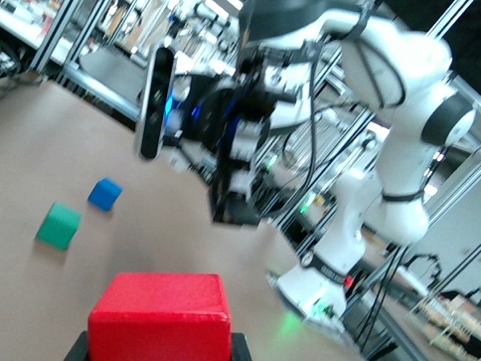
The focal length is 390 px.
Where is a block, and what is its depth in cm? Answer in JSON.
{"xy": [159, 327], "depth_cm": 13.1}
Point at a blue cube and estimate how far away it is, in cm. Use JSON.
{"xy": [106, 190], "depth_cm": 85.0}
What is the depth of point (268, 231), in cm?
165.4
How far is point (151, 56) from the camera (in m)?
0.378
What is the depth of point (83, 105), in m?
1.548
